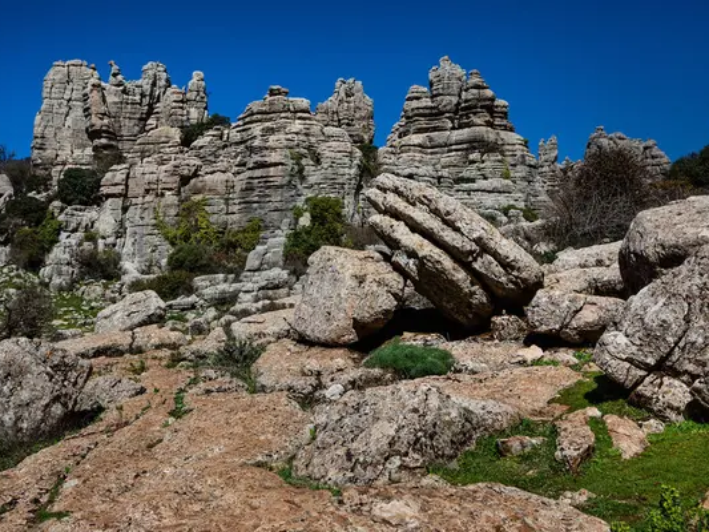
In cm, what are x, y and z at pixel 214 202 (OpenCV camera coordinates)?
(-909, -411, 3591)

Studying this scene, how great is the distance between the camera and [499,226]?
32083 mm

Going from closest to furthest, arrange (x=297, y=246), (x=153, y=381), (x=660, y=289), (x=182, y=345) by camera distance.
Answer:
(x=660, y=289)
(x=153, y=381)
(x=182, y=345)
(x=297, y=246)

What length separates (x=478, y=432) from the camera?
7172 millimetres

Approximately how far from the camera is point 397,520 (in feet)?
17.1

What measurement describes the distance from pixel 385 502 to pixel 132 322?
52.6ft

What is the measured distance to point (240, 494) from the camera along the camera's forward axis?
6.19 metres

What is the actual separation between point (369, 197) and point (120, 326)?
397 inches

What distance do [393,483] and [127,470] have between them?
370 cm

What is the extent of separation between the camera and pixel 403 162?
38944mm

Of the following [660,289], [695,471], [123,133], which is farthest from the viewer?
[123,133]

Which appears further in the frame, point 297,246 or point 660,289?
point 297,246

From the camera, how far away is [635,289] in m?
12.1

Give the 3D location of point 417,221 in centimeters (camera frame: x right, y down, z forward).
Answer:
(156, -111, 1396)

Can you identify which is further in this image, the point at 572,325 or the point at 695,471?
the point at 572,325

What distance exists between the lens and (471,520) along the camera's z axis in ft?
17.1

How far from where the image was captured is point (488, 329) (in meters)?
14.1

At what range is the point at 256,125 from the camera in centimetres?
3699

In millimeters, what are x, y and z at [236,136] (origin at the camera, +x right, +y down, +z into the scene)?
(-8046, -8811, 37539)

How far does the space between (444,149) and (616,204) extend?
1689 cm

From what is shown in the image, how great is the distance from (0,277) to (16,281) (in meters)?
1.64

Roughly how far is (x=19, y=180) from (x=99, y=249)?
67.5ft

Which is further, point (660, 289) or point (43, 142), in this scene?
point (43, 142)
